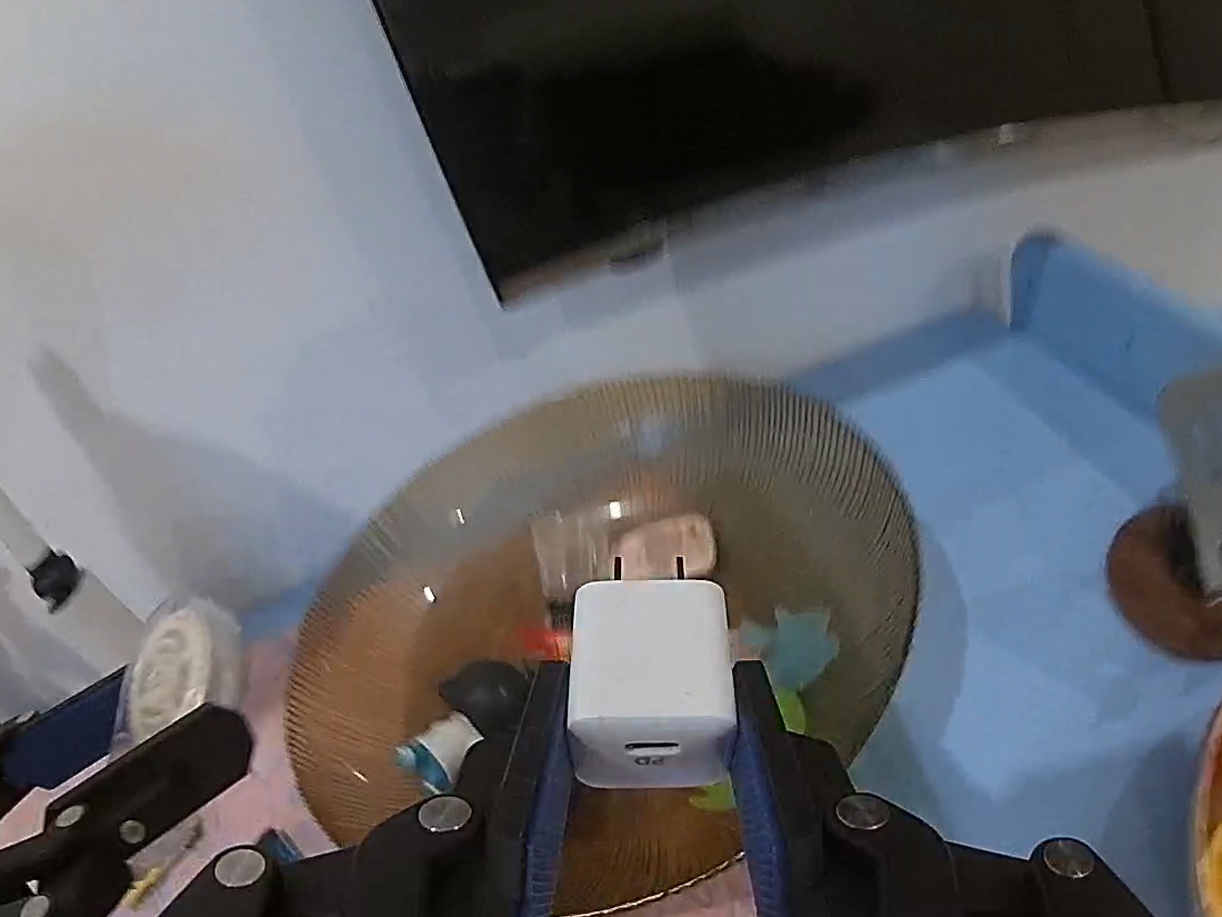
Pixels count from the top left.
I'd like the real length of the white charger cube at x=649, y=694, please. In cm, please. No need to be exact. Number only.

4

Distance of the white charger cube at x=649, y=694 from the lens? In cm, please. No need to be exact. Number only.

11

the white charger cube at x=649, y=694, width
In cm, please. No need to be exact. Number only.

3

